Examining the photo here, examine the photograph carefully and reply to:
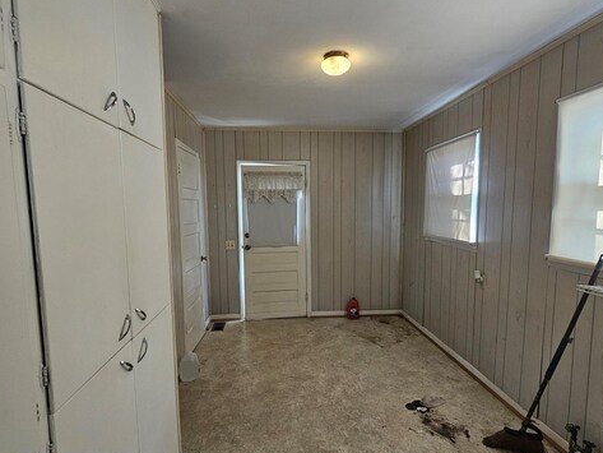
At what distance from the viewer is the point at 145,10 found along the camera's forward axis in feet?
5.04

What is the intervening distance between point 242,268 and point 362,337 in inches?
71.1

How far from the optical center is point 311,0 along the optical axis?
167cm

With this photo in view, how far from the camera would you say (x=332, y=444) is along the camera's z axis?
207 centimetres

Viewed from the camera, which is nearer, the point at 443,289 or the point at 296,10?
the point at 296,10

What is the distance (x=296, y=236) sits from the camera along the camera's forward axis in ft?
14.9

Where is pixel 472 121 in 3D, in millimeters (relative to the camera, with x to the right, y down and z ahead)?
(1497, -912, 2974)

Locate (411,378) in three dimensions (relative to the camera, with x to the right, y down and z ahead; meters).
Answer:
(0.96, 1.35, 2.90)

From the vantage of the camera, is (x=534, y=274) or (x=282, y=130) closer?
(x=534, y=274)

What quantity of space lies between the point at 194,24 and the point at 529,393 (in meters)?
3.18

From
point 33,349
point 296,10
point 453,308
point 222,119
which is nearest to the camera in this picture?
point 33,349

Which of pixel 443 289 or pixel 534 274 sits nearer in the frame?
pixel 534 274

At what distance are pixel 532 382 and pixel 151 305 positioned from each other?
8.19 ft

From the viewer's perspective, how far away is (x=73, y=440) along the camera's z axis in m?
0.88

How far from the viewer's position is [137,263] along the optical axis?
1.34 m

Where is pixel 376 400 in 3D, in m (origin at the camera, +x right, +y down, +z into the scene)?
(0.59, 1.37, 2.57)

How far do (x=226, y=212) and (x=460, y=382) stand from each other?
3.22m

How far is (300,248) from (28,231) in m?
3.85

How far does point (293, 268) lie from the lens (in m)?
4.55

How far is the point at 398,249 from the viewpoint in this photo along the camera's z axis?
4624 mm

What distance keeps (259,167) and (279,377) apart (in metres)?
2.63

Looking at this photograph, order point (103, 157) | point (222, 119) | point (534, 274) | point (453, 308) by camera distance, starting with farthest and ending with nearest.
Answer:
1. point (222, 119)
2. point (453, 308)
3. point (534, 274)
4. point (103, 157)

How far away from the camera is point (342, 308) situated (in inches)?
181
